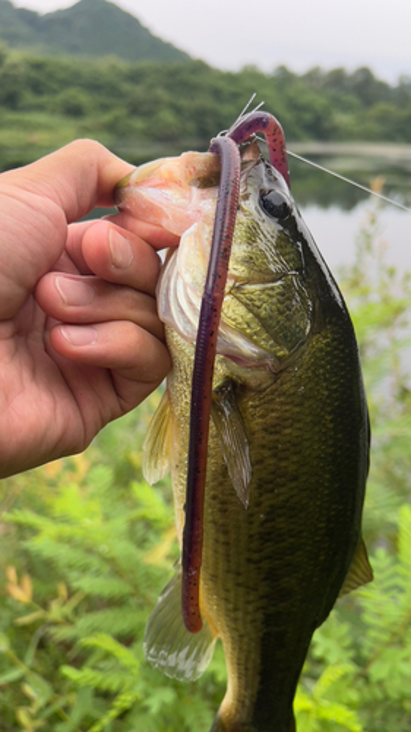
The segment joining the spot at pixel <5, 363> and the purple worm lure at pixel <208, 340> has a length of 0.125 m.
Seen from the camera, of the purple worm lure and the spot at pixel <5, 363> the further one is the spot at pixel <5, 363>.
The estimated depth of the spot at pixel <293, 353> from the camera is 0.265 m.
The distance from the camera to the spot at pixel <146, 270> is 0.288 m.
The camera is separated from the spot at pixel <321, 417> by 0.265 m.
